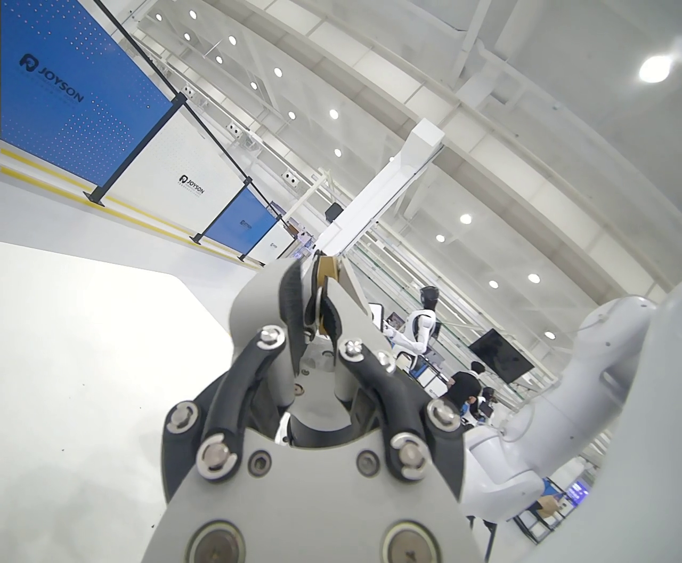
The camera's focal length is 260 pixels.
the key near (317,304) depth (from camera) (cm) ... 14
the spot at pixel (509,320) distance from viewpoint (cm) ... 671
distance camera to the spot at pixel (303,54) (cm) ... 592
true distance the key near (317,304) to the spot at pixel (411,268) (cm) ... 739
front-most of the spot at pixel (349,74), the spot at pixel (211,238) ... spot at pixel (211,238)
camera-to-spot at pixel (129,255) distance (cm) ... 193
camera-to-spot at pixel (411,268) distance (cm) ... 709
measured depth of the spot at pixel (317,310) (cm) ... 14
